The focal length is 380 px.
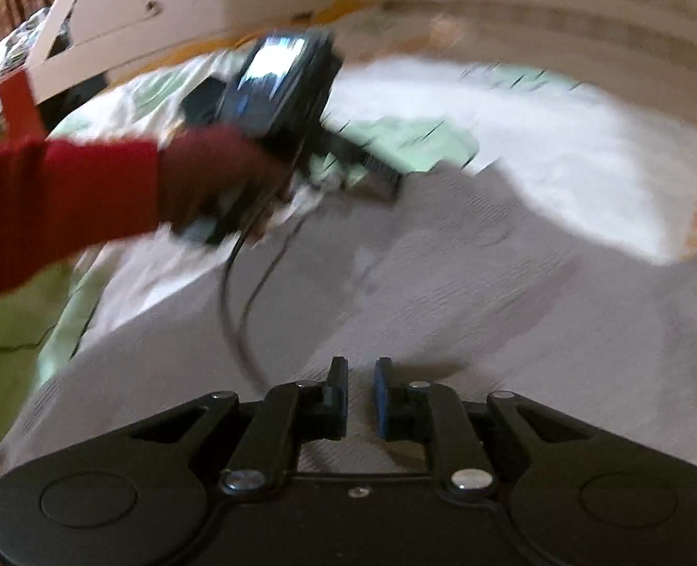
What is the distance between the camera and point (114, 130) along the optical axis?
645 millimetres

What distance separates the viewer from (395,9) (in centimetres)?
116.1

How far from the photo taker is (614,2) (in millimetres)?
606

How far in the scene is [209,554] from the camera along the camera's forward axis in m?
0.040

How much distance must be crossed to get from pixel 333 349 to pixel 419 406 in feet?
0.397

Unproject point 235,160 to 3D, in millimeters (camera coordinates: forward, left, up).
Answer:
(235, 74, 80)

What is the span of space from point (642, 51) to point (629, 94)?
0.935ft

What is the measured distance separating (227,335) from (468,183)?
8.77 inches

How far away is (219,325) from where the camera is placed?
9.81 inches

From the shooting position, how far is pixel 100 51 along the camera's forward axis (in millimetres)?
779

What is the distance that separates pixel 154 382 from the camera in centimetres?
21.6

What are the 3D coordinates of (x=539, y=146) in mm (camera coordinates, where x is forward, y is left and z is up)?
(436, -249, 178)

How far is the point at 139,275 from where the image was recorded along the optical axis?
12.55 inches

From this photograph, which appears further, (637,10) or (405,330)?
(637,10)

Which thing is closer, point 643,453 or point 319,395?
point 643,453

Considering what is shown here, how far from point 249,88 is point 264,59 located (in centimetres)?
2.5

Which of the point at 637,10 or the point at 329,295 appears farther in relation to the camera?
the point at 637,10

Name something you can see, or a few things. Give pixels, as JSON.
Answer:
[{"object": "thin dark cable", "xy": [225, 301]}]
